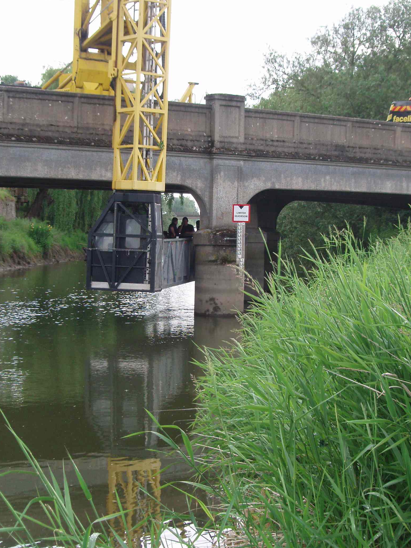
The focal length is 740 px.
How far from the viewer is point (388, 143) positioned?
20.2 metres

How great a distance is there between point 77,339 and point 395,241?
6.77 m

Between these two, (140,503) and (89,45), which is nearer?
(140,503)

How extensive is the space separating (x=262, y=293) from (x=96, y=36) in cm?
1416

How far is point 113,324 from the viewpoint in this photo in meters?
17.0

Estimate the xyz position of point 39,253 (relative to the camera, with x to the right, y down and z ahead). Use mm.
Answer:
(-8244, -1037, 36871)

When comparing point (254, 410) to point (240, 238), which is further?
point (240, 238)

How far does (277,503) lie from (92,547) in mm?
1045

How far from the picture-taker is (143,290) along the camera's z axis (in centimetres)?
1629

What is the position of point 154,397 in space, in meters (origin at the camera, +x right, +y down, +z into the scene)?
(-0.68, 1.66, 10.05)

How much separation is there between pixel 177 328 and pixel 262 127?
5.85 meters

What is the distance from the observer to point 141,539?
3781 mm

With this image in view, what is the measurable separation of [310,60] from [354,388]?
1419 inches

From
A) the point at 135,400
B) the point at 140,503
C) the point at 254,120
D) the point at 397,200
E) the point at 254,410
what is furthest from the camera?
the point at 397,200

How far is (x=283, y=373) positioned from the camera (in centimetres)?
396

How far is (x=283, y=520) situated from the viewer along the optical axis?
2.93m

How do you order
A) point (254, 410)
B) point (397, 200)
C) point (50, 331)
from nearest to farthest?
point (254, 410)
point (50, 331)
point (397, 200)

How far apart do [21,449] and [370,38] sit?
30.4 m

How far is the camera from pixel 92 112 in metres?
16.9

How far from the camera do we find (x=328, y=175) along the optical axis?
1953cm

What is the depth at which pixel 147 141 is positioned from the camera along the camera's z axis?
17504 millimetres

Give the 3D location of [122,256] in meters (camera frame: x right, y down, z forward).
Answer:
(-1.84, -0.38, 16.44)

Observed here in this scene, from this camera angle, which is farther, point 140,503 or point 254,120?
point 254,120
